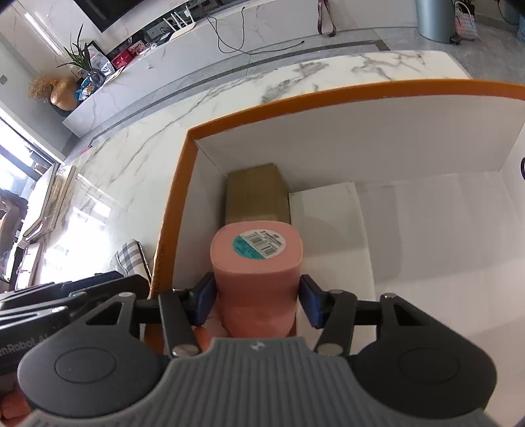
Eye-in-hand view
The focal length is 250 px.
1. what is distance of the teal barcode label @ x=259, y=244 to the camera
0.134 metres
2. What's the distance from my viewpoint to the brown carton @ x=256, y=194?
0.190 metres
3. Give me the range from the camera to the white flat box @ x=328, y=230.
0.188 metres
